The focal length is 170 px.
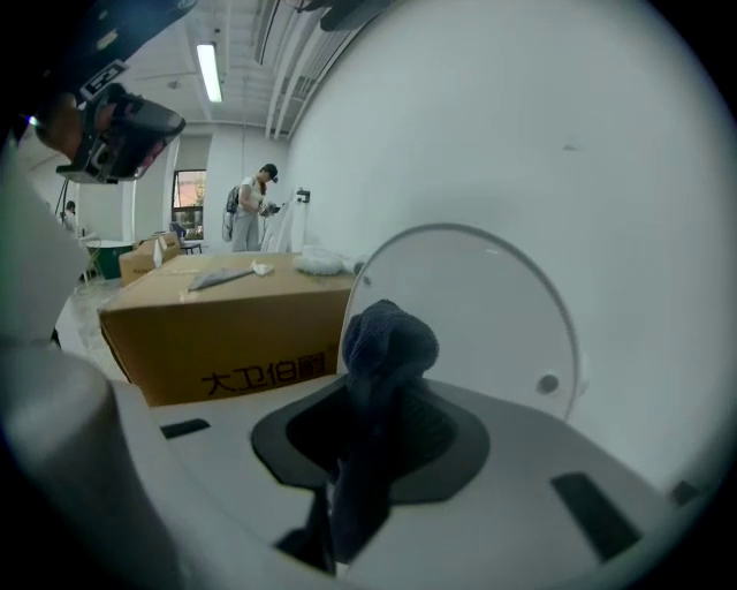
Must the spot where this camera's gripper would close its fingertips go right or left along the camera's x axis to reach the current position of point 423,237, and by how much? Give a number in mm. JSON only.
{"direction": "right", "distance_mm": 71}

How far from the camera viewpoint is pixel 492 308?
137mm

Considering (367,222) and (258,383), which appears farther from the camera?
(367,222)

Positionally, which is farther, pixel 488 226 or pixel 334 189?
pixel 334 189

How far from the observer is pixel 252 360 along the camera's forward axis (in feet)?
1.204

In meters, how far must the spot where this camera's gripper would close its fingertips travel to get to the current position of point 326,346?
0.398

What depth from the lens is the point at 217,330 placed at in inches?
11.60

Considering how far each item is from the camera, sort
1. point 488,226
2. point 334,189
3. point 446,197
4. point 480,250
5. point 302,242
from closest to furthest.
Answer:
point 480,250, point 488,226, point 446,197, point 334,189, point 302,242

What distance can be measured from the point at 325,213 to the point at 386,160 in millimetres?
604

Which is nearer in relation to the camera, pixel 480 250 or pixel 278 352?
pixel 480 250

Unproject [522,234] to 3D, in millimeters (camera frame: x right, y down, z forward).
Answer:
(280, -112, 255)

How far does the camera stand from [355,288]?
31.1 centimetres

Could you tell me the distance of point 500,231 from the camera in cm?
28.9

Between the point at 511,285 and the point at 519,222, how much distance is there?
244 millimetres

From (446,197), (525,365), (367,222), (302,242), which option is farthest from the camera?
(302,242)

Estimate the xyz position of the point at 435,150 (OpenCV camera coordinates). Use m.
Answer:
(0.173, -0.388, 0.376)

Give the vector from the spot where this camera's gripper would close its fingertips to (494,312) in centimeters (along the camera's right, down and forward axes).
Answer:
(11.6, -3.7, 2.9)

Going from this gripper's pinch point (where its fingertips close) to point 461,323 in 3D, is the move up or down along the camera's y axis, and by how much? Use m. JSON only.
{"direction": "up", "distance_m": 0.024}

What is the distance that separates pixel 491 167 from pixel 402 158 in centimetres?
30.4

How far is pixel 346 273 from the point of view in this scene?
1.910 ft

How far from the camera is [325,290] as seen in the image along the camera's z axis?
1.319 ft

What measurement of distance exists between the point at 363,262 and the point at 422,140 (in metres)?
0.417

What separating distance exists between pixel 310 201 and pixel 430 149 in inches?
47.52

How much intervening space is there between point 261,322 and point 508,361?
0.425 meters

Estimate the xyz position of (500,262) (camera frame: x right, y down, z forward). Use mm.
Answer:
(112, -28, 131)

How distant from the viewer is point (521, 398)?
10.7cm

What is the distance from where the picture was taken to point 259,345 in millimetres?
365
